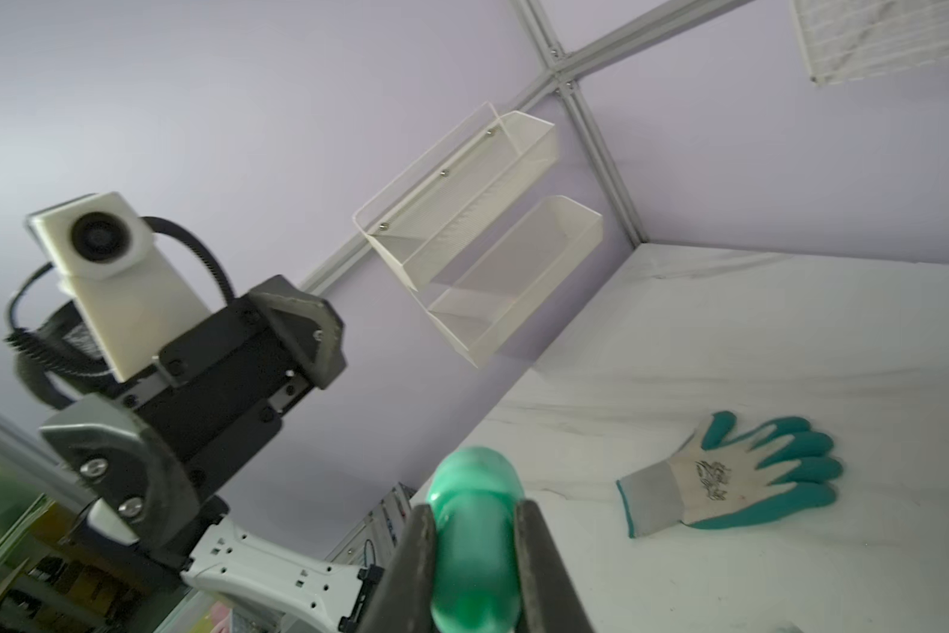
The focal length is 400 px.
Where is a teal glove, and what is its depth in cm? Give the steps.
Position in the image: (748, 479)
Edge pixels: (722, 412), (735, 526)
Apparent size = sqrt((735 - 722)**2 + (526 - 412)**2) = 115 px
Physical size ~ 12.3 cm
Depth = focal length * physical size / apparent size = 400 * 12.3 / 115 = 42.8 cm
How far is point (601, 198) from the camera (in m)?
0.897
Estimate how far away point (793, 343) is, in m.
0.534
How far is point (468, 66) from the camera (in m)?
0.723
